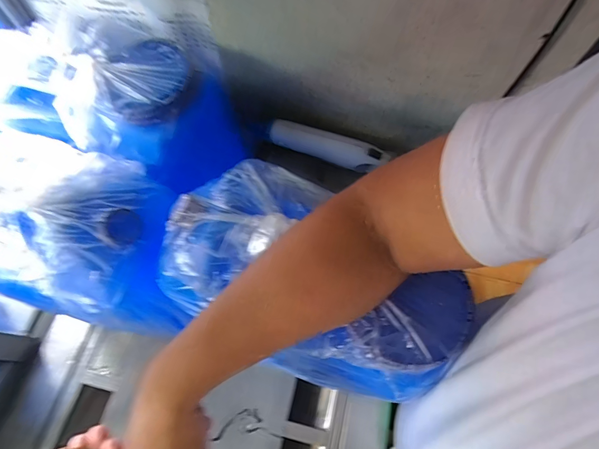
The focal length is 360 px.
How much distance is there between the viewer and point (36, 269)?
361mm

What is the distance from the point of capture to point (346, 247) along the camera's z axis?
258mm

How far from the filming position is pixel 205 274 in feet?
1.116

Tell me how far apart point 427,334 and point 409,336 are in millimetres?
15

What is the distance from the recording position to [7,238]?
14.42 inches

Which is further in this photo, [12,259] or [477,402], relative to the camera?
[12,259]

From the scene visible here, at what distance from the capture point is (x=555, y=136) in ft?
0.584

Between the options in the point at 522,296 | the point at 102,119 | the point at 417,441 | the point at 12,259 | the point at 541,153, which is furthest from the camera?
the point at 102,119

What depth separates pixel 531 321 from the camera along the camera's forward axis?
206 millimetres

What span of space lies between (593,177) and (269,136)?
45.7 cm

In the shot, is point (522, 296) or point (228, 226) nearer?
point (522, 296)

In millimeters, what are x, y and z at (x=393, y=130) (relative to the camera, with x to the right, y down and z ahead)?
(144, -142, 533)

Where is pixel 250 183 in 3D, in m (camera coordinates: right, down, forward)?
(-0.051, -0.044, 0.379)

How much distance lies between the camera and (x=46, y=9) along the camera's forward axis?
0.527 meters

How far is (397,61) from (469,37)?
0.270 ft

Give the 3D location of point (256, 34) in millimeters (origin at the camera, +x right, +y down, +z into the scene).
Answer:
(-51, -231, 432)

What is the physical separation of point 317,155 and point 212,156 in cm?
19.8

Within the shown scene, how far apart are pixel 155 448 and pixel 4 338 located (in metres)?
0.544

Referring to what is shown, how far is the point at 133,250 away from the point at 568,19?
49.1cm

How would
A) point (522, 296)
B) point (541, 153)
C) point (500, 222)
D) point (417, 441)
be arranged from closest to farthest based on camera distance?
point (541, 153), point (500, 222), point (522, 296), point (417, 441)

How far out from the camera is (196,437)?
11.69 inches

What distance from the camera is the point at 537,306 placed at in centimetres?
20.5

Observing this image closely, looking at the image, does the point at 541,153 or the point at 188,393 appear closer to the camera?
the point at 541,153
